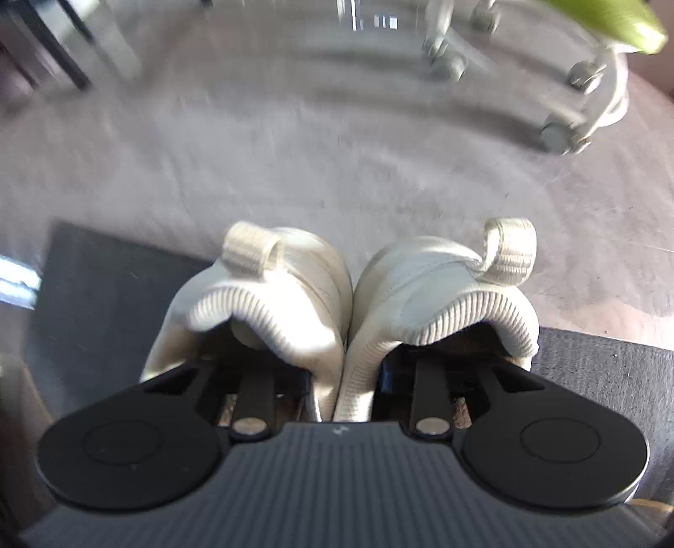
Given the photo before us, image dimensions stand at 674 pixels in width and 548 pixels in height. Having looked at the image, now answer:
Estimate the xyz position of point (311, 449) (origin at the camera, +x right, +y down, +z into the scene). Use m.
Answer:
(-0.006, 0.031, 0.051)

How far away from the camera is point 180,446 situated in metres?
0.047

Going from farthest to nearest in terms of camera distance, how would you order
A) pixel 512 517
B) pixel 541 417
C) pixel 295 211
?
pixel 295 211, pixel 541 417, pixel 512 517

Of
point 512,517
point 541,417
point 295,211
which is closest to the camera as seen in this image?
point 512,517

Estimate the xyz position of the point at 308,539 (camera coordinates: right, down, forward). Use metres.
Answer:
(-0.005, 0.037, 0.033)

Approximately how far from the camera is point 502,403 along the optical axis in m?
0.060

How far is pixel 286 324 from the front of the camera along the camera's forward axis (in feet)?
0.263

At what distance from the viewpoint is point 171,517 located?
0.032 meters

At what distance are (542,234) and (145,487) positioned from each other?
313 mm

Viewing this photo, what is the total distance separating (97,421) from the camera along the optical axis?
49 millimetres

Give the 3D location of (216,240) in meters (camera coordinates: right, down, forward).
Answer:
(-0.114, -0.036, 0.267)

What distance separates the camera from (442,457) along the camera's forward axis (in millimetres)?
48

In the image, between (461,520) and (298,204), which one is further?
(298,204)

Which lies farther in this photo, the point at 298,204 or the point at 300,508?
the point at 298,204

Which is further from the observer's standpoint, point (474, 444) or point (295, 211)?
point (295, 211)

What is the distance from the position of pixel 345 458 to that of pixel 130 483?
0.039 metres

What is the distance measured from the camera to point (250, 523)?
1.36 inches

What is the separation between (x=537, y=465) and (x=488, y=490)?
0.011 m

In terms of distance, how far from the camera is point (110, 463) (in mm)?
38

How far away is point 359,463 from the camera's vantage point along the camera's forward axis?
48 mm

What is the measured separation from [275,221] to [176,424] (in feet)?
0.764
